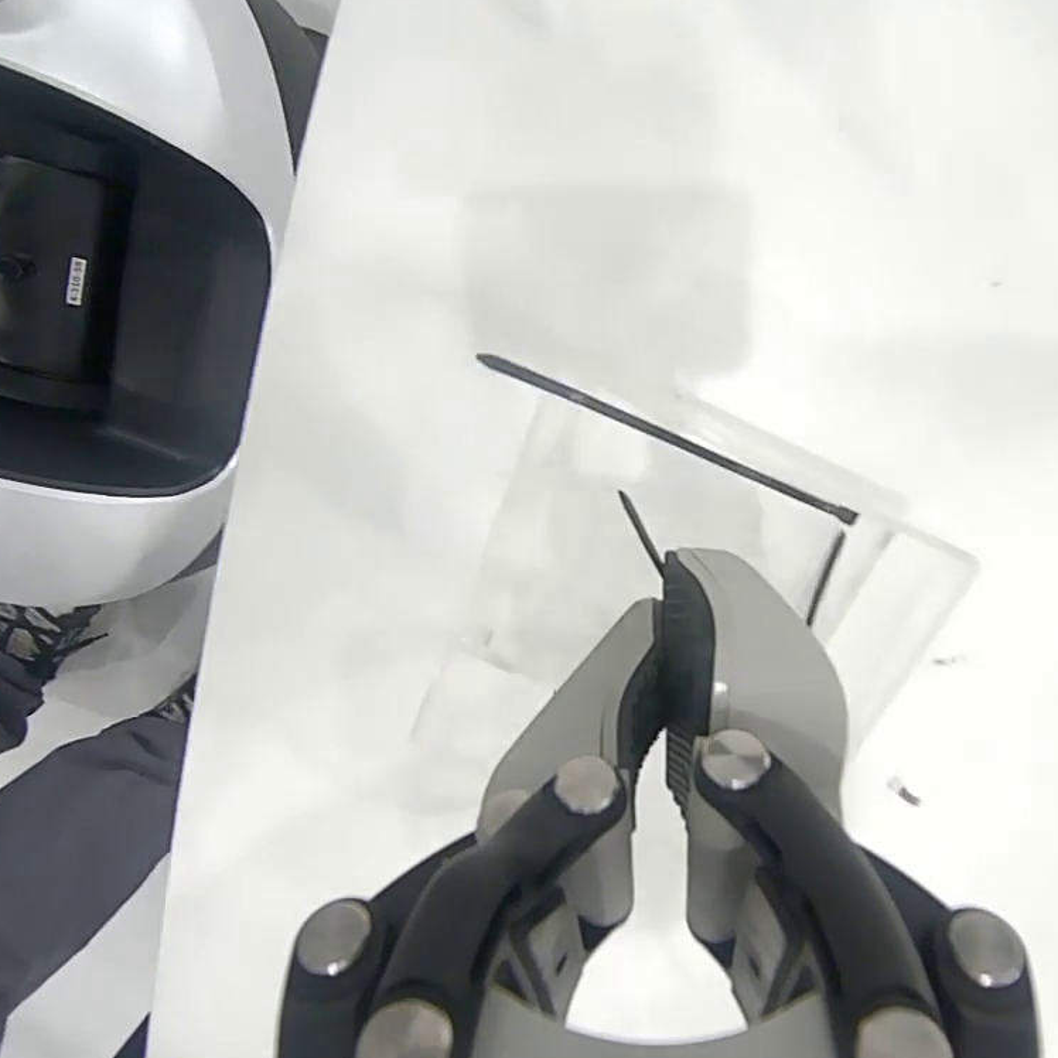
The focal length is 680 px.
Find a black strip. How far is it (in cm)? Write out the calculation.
Location: (501, 364)
Endpoints: (476, 353), (857, 520)
Size in pixels = sqrt((857 - 476)**2 + (520 - 353)**2) = 416 px
Real size ~ 10.5 cm
Distance from the camera = focal length * real size / size in pixels = 680 * 10.5 / 416 = 17.2 cm
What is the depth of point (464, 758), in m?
0.206
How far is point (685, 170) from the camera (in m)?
0.153
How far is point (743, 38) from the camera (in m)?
0.144
